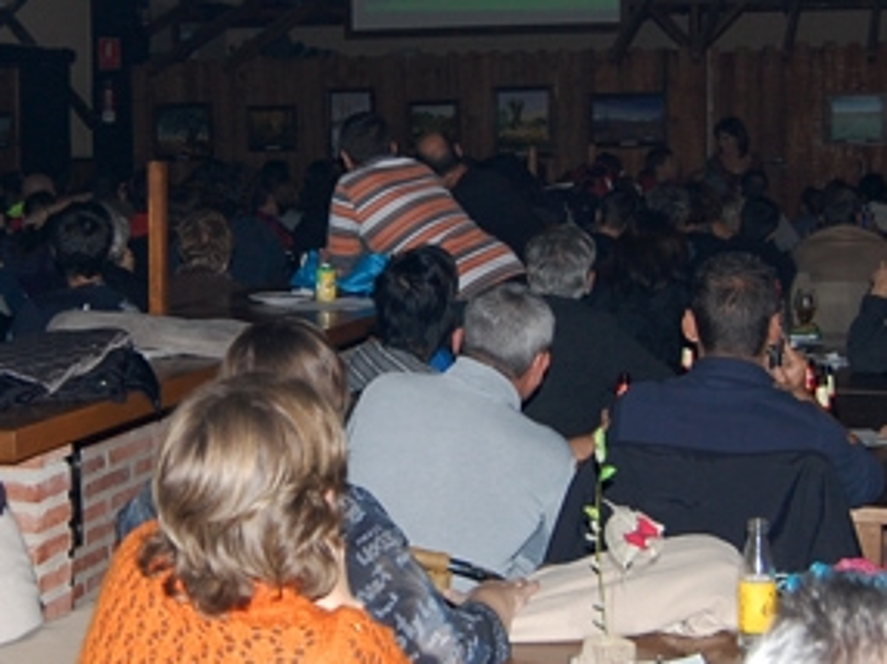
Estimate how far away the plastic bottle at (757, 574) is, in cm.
254.1
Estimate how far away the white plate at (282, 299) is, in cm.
646.9
